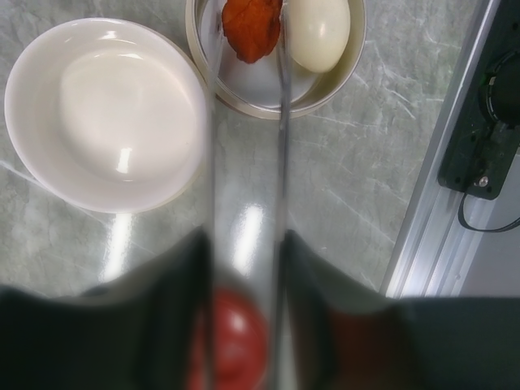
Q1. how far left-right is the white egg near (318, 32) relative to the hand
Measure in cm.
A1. 4.3 cm right

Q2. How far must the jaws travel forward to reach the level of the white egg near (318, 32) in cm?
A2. 13.2 cm

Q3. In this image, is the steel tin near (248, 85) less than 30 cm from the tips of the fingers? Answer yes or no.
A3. yes

